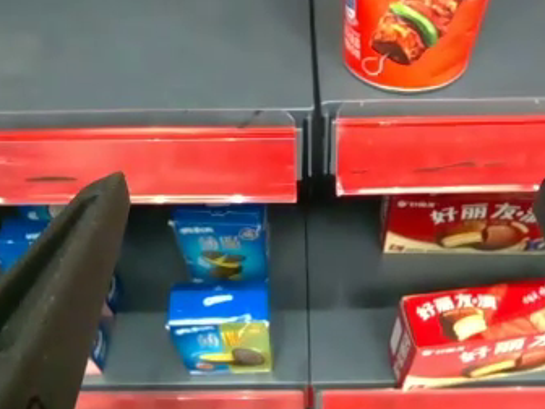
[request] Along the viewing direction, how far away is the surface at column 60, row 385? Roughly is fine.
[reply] ~0.09 metres
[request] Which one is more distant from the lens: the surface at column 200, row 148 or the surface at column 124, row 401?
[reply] The surface at column 124, row 401
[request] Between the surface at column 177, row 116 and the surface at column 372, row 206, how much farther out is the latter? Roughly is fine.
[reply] ~0.46 metres
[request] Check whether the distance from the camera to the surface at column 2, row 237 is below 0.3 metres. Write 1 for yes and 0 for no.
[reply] 0
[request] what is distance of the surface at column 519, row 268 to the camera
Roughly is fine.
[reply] ~0.66 metres
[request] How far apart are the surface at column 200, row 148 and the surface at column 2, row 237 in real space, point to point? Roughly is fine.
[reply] ~0.42 metres
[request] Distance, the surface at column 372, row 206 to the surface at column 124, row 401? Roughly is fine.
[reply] ~0.40 metres
